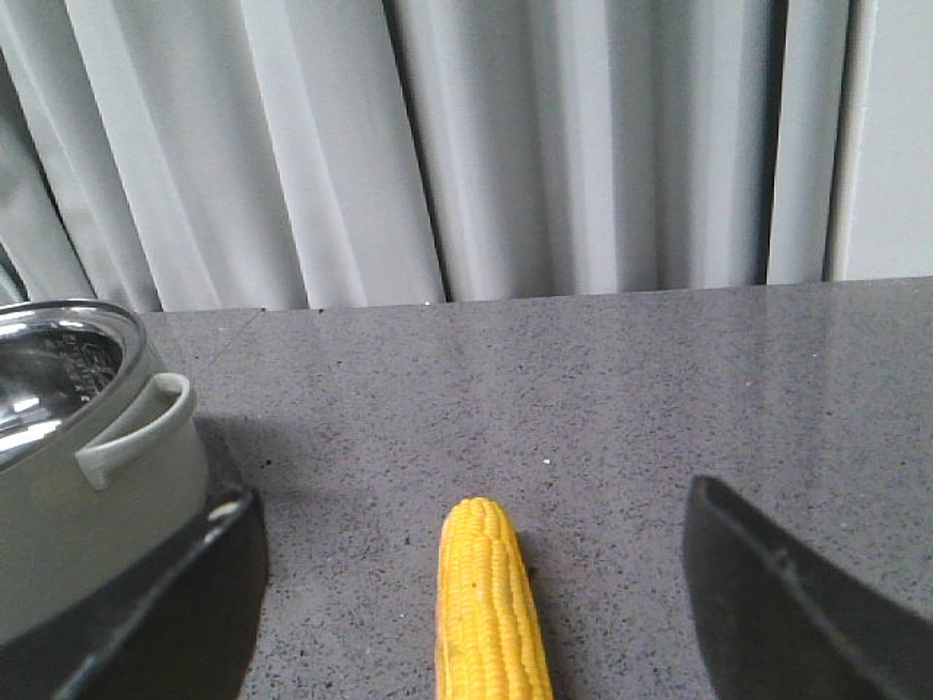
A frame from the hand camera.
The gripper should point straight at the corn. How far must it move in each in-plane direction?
0.9 cm right, 16.0 cm down
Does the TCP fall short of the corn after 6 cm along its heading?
yes
